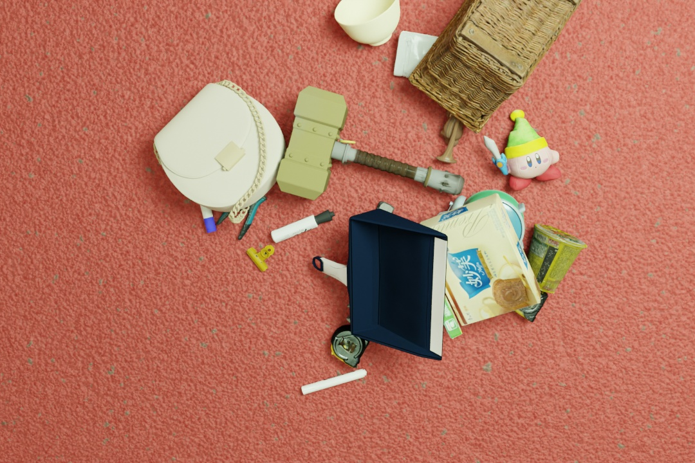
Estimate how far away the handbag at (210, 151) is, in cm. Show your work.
Edges: (265, 107), (180, 193)
Actual span ~ 22.0 cm
Span in pixels = sqrt((265 - 180)**2 + (193 - 107)**2) = 121 px
Focal length ~ 590 px
Depth = focal length * actual span / span in pixels = 590 * 22.0 / 121 = 107.3 cm
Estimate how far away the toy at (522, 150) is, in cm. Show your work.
Edges: (509, 114), (560, 175)
Actual span ~ 14.6 cm
Span in pixels = sqrt((560 - 509)**2 + (175 - 114)**2) = 80 px
Depth = focal length * actual span / span in pixels = 590 * 14.6 / 80 = 107.7 cm
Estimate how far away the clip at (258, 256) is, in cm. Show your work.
Edges: (246, 252), (274, 252)
Actual span ~ 5.4 cm
Span in pixels = 274 - 246 = 28 px
Depth = focal length * actual span / span in pixels = 590 * 5.4 / 28 = 113.8 cm
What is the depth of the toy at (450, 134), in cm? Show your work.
Edges: (452, 114), (442, 161)
Actual span ~ 8.9 cm
Span in pixels = sqrt((452 - 442)**2 + (161 - 114)**2) = 48 px
Depth = focal length * actual span / span in pixels = 590 * 8.9 / 48 = 109.4 cm
